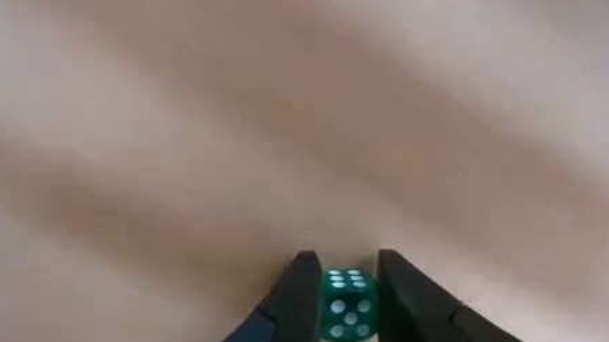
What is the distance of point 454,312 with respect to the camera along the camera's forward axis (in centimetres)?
7.2

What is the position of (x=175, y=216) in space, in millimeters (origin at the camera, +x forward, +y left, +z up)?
(111, 32, -11)

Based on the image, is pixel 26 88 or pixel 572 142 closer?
pixel 26 88

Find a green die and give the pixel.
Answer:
(349,305)

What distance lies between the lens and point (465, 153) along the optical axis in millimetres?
119

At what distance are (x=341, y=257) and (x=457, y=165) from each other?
0.129ft

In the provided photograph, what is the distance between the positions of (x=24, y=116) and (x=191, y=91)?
0.126 feet

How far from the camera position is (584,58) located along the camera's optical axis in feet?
0.39

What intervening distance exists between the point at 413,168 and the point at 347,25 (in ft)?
0.13

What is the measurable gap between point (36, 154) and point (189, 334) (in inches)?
2.30

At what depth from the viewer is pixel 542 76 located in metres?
0.12

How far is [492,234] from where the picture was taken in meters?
0.12

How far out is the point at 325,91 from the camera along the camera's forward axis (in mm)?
111

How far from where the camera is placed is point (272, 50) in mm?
107

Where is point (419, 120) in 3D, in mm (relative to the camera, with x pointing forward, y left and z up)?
(115, -30, 13)

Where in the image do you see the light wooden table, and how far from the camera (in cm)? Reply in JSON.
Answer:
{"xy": [128, 109], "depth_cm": 10.5}

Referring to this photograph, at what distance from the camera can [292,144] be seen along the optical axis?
11.2 centimetres
